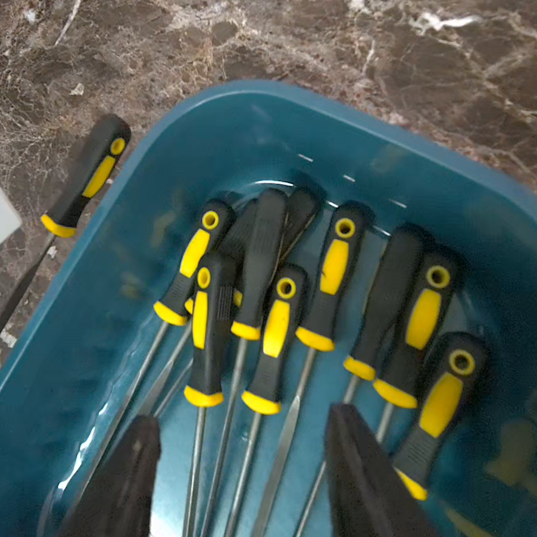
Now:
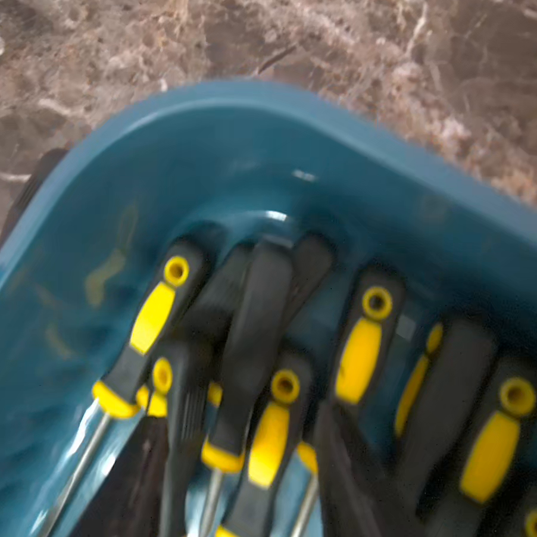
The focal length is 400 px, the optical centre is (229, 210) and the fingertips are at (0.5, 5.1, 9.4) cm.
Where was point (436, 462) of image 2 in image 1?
[387, 327]
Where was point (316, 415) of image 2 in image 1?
[307, 307]
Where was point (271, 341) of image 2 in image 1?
[274, 252]
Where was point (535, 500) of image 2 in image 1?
[454, 345]
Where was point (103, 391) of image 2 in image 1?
[161, 308]
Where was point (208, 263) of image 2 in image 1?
[232, 213]
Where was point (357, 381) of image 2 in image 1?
[334, 280]
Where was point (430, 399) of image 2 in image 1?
[380, 285]
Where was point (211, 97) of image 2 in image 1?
[236, 90]
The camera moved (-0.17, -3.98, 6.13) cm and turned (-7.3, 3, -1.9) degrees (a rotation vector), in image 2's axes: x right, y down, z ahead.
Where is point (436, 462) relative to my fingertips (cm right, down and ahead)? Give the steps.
Match in image 1: (387, 327)
Lens distortion: small
With the camera's turn undone = (387, 327) rotated by (7.3, -3, 1.9) degrees = (356, 276)
Parallax in y = 276 − 462 = -186 px
Pixels from centre = 276 − 210 = 66 px
Depth = (focal length × move down − pixels from centre × move ahead) ÷ parallax = (400 × (-3.98) − 66 × 6.13) ÷ (-186) = (-1592 − 404.58) ÷ (-186) = -1996.58 ÷ (-186) = 10.7 cm
Right of the camera ≈ 5.5 cm
Down from the camera ≈ 6.2 cm
Offset = (right, down, depth) − fingertips = (5.5, 6.2, 10.7) − (0.5, 5.1, 9.4) = (5.0, 1.1, 1.3) cm
Would the fingertips close on that exact spot? no
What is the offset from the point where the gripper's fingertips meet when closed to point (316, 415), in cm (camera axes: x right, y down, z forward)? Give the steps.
Match in image 1: (307, 307)
Lens distortion: small
With the camera's turn undone = (307, 307) rotated by (7.3, -3, 1.9) degrees = (282, 256)
Parallax in y = 256 − 415 = -159 px
Pixels from centre = 256 − 210 = 46 px
Depth = (focal length × move down − pixels from centre × move ahead) ÷ parallax = (400 × (-3.98) − 46 × 6.13) ÷ (-159) = (-1592 − 281.98) ÷ (-159) = -1873.98 ÷ (-159) = 11.8 cm
Right of the camera ≈ 2.6 cm
Down from the camera ≈ 5.6 cm
Offset = (right, down, depth) − fingertips = (2.6, 5.6, 11.8) − (0.5, 5.1, 9.4) = (2.1, 0.5, 2.4) cm
Would the fingertips close on that exact spot? no
